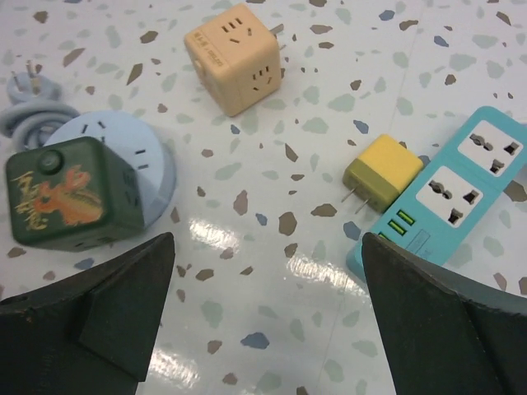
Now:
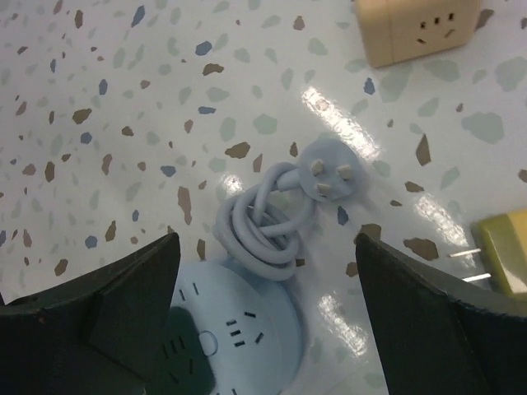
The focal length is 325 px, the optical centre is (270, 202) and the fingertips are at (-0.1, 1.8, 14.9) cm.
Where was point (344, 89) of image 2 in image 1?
[218, 137]
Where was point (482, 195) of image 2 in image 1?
[337, 162]
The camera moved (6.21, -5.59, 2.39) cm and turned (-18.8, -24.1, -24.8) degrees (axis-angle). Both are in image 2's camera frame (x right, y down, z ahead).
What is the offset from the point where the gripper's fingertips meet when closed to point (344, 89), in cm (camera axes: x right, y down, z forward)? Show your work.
Match in image 1: (218, 137)
Lens distortion: small
With the camera's turn undone = (218, 137) rotated by (18.8, 24.1, 24.8) degrees = (422, 23)
Shift in x = 422 − 344 = 78 px
Pixels from centre = 422 − 270 = 152 px
Depth = (focal length × move right − pixels from centre × move ahead) ÷ shift = (325 × 6.21 − 152 × 2.39) ÷ 78 = (2018.25 − 363.28) ÷ 78 = 1654.97 ÷ 78 = 21.2 cm
Right of the camera = (x − centre x) × depth ÷ focal length = (344 − 270) × 21.2 ÷ 325 = 4.8 cm
Down from the camera = (y − centre y) × depth ÷ focal length = (89 − 202) × 21.2 ÷ 325 = -7.4 cm
Offset = (right, down, depth) − fingertips = (4.8, -7.4, 21.2) − (-0.1, 1.8, 14.9) = (4.9, -9.2, 6.3) cm
Is that point where the fingertips would close? no
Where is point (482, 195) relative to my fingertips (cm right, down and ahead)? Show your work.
Match in image 1: (337, 162)
Lens distortion: small
With the camera's turn undone = (337, 162) rotated by (18.8, 24.1, 24.8) degrees = (560, 104)
Shift in y = 104 − 195 = -91 px
Pixels from centre = 104 − 202 = -98 px
Depth = (focal length × move down − pixels from centre × move ahead) ÷ shift = (325 × (-5.59) − (-98) × 2.39) ÷ (-91) = (-1816.75 − (-234.22)) ÷ (-91) = -1582.53 ÷ (-91) = 17.4 cm
Right of the camera ≈ 11.5 cm
Down from the camera ≈ -0.4 cm
Offset = (right, down, depth) − fingertips = (11.5, -0.4, 17.4) − (-0.1, 1.8, 14.9) = (11.6, -2.2, 2.5) cm
Is that point where the fingertips would close? no
